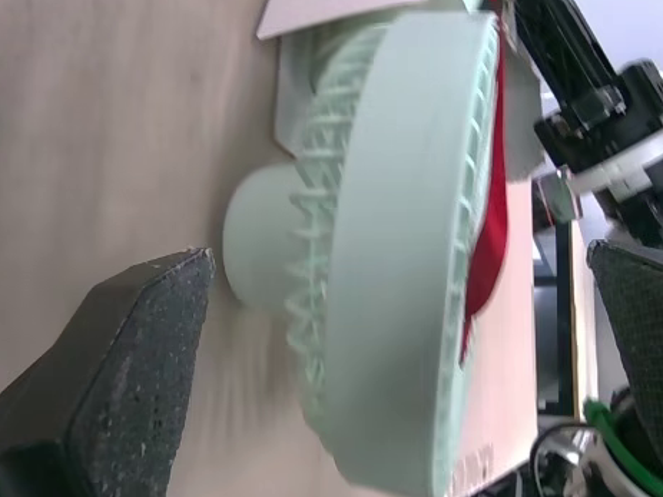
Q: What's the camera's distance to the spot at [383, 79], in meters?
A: The spot at [383, 79] sits about 0.127 m away.
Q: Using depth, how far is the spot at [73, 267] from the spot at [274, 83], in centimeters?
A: 11.2 cm or so.
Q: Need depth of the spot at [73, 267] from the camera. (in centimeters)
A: Approximately 14.2 cm.
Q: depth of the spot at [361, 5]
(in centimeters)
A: The camera is 19.3 cm from the spot at [361, 5].
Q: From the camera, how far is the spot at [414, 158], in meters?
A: It's about 0.114 m away.
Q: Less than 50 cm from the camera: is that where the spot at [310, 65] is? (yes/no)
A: yes
